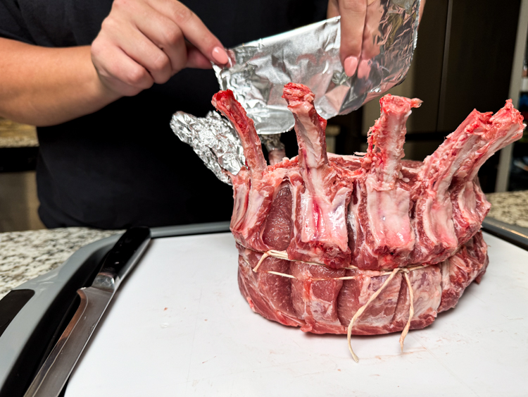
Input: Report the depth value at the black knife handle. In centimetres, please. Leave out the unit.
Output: 48.5
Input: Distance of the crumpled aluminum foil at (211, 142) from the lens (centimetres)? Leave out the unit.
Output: 47.4
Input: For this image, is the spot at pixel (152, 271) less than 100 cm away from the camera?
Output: Yes
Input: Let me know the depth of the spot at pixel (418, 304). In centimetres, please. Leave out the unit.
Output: 36.9
